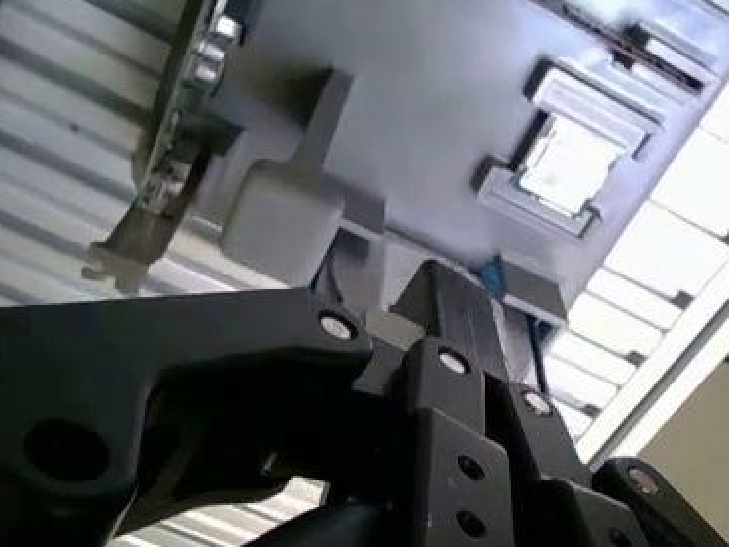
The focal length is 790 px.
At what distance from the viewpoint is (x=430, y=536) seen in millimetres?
75

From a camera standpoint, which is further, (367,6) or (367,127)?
(367,127)

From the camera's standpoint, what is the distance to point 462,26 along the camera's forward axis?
32.5 cm

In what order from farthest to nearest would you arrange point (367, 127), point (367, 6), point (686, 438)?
1. point (686, 438)
2. point (367, 127)
3. point (367, 6)

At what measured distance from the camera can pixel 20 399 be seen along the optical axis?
72 millimetres

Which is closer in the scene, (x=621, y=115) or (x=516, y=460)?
(x=516, y=460)

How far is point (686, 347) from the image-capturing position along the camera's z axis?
0.40 meters

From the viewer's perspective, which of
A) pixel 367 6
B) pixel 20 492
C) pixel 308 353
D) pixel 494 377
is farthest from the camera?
pixel 367 6

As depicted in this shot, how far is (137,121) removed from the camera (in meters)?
0.36

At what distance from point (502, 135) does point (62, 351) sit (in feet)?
0.94

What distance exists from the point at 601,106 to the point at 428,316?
220 mm

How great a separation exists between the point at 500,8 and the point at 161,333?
0.27m

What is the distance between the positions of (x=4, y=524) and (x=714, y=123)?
1.135 feet

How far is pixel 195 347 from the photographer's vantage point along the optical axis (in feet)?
0.30

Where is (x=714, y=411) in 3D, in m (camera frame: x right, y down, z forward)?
(0.647, 0.254, 1.395)

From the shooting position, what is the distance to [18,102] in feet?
1.18

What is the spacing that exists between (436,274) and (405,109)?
200mm

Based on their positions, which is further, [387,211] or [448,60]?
[387,211]

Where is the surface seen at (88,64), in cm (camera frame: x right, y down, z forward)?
(-11.8, -8.9, 35.0)

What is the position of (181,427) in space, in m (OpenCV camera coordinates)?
(-0.022, 0.018, 0.093)

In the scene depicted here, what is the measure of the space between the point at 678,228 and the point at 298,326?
0.31 metres

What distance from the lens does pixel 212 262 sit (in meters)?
0.39

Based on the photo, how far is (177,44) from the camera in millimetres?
340
